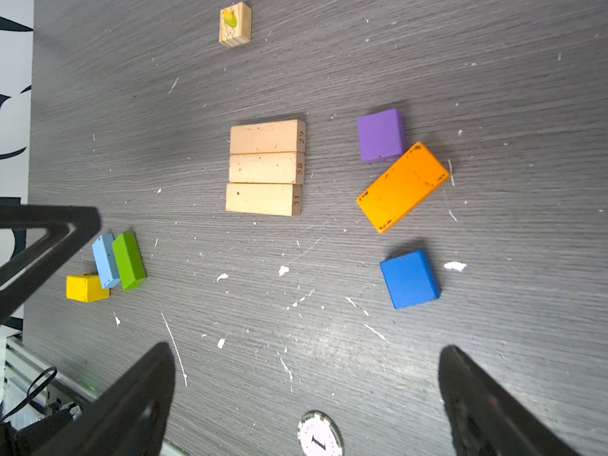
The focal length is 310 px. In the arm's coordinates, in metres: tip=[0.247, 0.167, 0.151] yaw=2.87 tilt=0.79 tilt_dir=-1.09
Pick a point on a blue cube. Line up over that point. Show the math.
Blue cube: at (411, 280)
Spot straight below the gripper: (412, 282)
Error right in the image ≈ -0.001 m
Error up in the image ≈ 0.001 m
Image right, in the arm's axes = (cos(yaw), sin(yaw)) = (cos(2.87), sin(2.87)) = (-0.963, 0.268)
Image up, in the arm's axes = (-sin(yaw), cos(yaw)) = (-0.268, -0.963)
Move = error right × image right + error up × image up = -0.001 × (-0.963, 0.268) + 0.001 × (-0.268, -0.963) = (0.001, -0.001) m
Goal = tip + move = (0.247, 0.167) + (0.001, -0.001) = (0.248, 0.166) m
Length of the move = √(0.001² + (-0.001)²) = 0.001 m
Lined up to begin with (within 0.02 m)? 0.001 < 0.02, so yes
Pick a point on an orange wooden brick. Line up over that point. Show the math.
Orange wooden brick: at (417, 174)
Spot straight below the gripper: (412, 282)
Error right in the image ≈ 0.005 m
Error up in the image ≈ 0.066 m
Image right, in the arm's axes = (cos(yaw), sin(yaw)) = (cos(2.87), sin(2.87)) = (-0.963, 0.268)
Image up, in the arm's axes = (-sin(yaw), cos(yaw)) = (-0.268, -0.963)
Move = error right × image right + error up × image up = 0.005 × (-0.963, 0.268) + 0.066 × (-0.268, -0.963) = (-0.023, -0.062) m
Goal = tip + move = (0.247, 0.167) + (-0.023, -0.062) = (0.224, 0.105) m
Length of the move = √((-0.023)² + (-0.062)²) = 0.066 m
Lined up to begin with (within 0.02 m)? 0.066 ≥ 0.02, so no
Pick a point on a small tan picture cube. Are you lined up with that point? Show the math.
Small tan picture cube: at (235, 17)
Spot straight below the gripper: (412, 282)
Error right in the image ≈ -0.157 m
Error up in the image ≈ 0.216 m
Image right, in the arm's axes = (cos(yaw), sin(yaw)) = (cos(2.87), sin(2.87)) = (-0.963, 0.268)
Image up, in the arm's axes = (-sin(yaw), cos(yaw)) = (-0.268, -0.963)
Move = error right × image right + error up × image up = -0.157 × (-0.963, 0.268) + 0.216 × (-0.268, -0.963) = (0.093, -0.250) m
Goal = tip + move = (0.247, 0.167) + (0.093, -0.250) = (0.340, -0.083) m
Length of the move = √(0.093² + (-0.250)²) = 0.267 m
Lined up (within 0.02 m)? 0.267 ≥ 0.02, so no
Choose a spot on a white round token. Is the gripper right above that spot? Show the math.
White round token: at (320, 438)
Spot straight below the gripper: (412, 282)
Error right in the image ≈ -0.077 m
Error up in the image ≈ -0.123 m
Image right, in the arm's axes = (cos(yaw), sin(yaw)) = (cos(2.87), sin(2.87)) = (-0.963, 0.268)
Image up, in the arm's axes = (-sin(yaw), cos(yaw)) = (-0.268, -0.963)
Move = error right × image right + error up × image up = -0.077 × (-0.963, 0.268) + (-0.123) × (-0.268, -0.963) = (0.107, 0.098) m
Goal = tip + move = (0.247, 0.167) + (0.107, 0.098) = (0.354, 0.265) m
Length of the move = √(0.107² + 0.098²) = 0.145 m
Lined up (within 0.02 m)? 0.145 ≥ 0.02, so no
